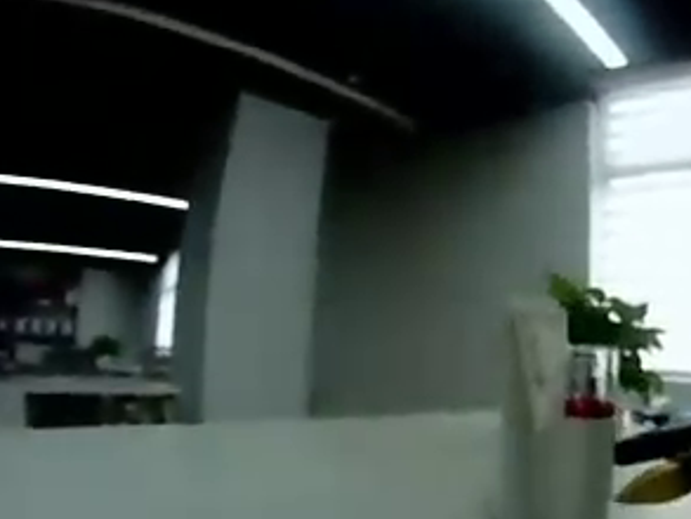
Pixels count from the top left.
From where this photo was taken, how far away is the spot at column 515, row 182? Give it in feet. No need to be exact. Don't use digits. Ten feet.
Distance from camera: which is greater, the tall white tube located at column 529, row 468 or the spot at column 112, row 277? The spot at column 112, row 277.
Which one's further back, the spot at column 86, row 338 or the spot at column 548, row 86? The spot at column 86, row 338.
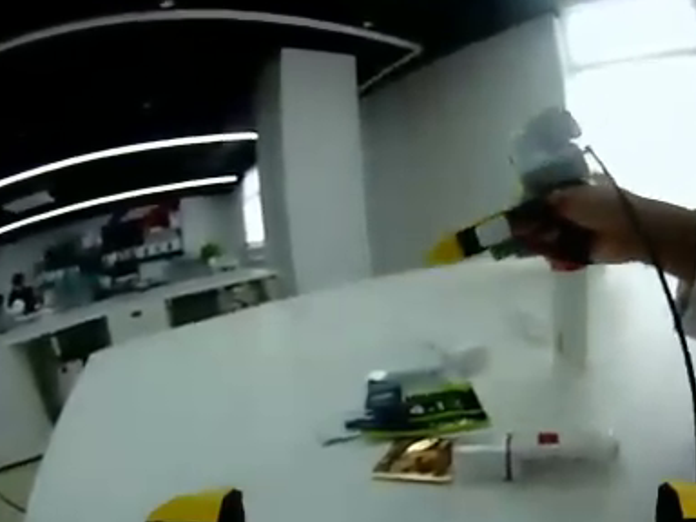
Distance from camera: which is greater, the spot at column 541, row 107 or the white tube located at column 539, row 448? The spot at column 541, row 107.
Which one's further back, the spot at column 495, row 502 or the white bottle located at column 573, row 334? The white bottle located at column 573, row 334.
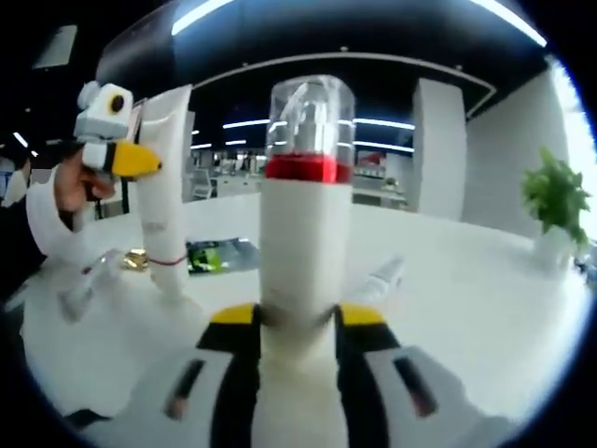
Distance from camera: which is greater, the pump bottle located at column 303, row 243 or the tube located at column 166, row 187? The tube.
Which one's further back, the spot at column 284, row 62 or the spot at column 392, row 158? The spot at column 392, row 158.
